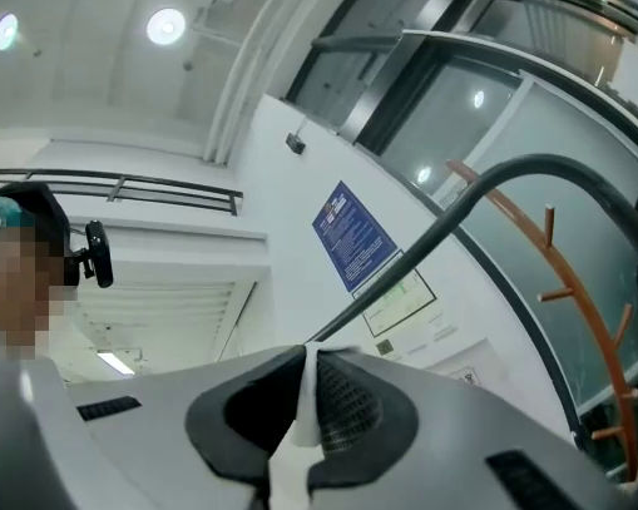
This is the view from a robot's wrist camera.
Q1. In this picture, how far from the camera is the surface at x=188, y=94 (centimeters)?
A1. About 233.1 cm.

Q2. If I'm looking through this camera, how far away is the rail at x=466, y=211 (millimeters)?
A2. The depth is 188 mm.

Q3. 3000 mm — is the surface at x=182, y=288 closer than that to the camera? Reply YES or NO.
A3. YES.

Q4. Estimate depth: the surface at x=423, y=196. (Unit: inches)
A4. Roughly 37.4 in.

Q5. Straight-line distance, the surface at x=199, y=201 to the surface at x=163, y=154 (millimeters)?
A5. Just about 1537 mm.

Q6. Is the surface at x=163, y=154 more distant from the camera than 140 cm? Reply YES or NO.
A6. YES.

